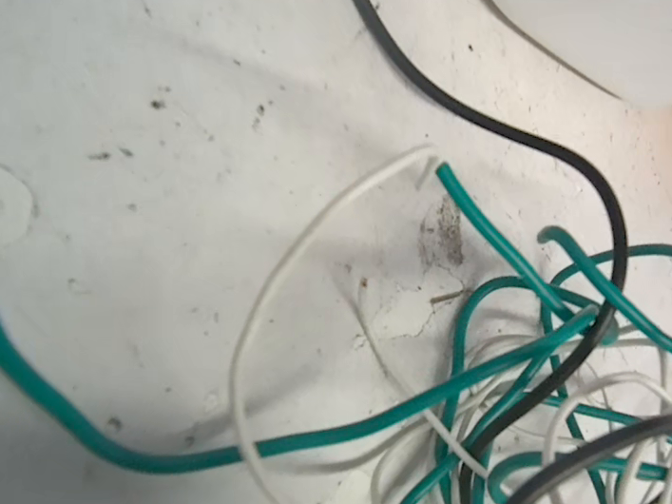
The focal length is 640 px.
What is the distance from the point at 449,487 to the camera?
0.154 metres

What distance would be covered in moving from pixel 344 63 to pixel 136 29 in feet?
0.151

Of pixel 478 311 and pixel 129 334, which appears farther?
pixel 478 311

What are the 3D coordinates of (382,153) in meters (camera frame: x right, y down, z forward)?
(0.012, -0.021, 0.156)

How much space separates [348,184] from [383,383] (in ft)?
0.141

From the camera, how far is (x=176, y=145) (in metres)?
0.125

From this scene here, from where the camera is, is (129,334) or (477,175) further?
(477,175)

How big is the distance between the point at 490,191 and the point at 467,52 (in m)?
0.036

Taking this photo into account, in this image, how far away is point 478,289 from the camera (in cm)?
17.0

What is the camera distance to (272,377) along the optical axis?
0.427 feet

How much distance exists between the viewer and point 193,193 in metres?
0.126

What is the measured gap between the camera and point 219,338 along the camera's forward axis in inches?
4.91

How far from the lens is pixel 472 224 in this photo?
0.157 metres

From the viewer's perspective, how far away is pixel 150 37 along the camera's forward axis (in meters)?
0.125

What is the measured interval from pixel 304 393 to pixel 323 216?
0.035 metres

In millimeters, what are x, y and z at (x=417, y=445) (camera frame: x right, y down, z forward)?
(20, 44, 152)

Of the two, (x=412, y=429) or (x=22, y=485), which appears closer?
(x=22, y=485)

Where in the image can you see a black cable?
(551, 480)
